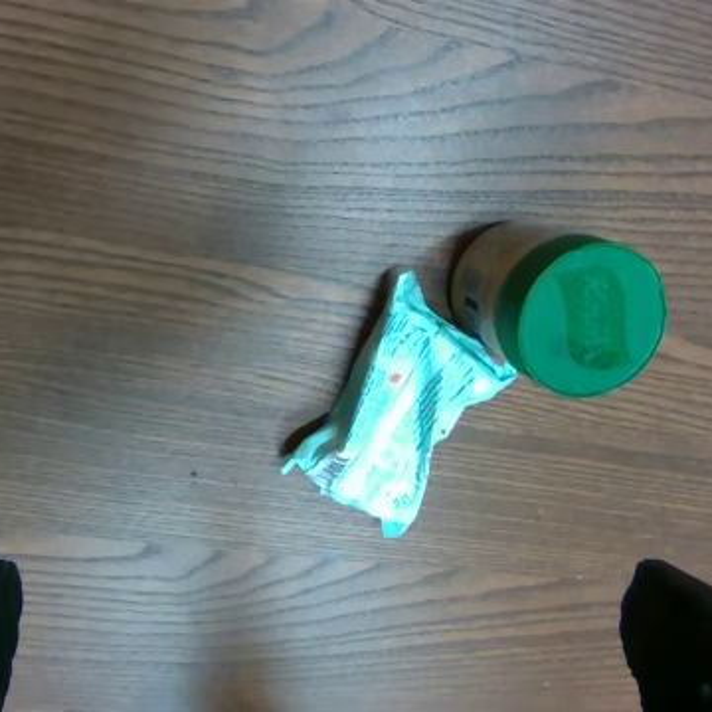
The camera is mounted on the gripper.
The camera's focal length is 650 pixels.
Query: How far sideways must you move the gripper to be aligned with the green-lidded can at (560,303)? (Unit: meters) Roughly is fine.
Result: 0.10 meters to the right.
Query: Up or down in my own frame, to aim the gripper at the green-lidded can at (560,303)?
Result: Down.
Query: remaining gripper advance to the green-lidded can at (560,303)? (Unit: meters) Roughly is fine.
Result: 0.17 meters.
